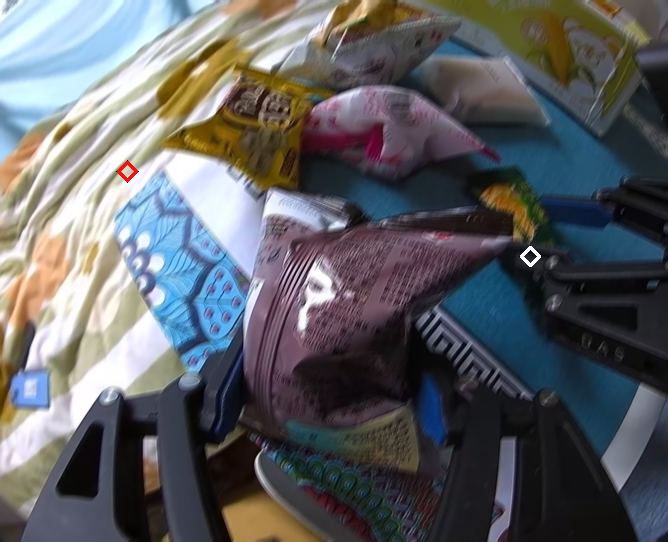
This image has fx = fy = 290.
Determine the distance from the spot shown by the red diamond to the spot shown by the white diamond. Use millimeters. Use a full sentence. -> Taking depth into account, the spot shown by the red diamond and the spot shown by the white diamond are 643 mm apart.
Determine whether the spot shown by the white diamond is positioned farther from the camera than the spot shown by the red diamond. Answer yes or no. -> No
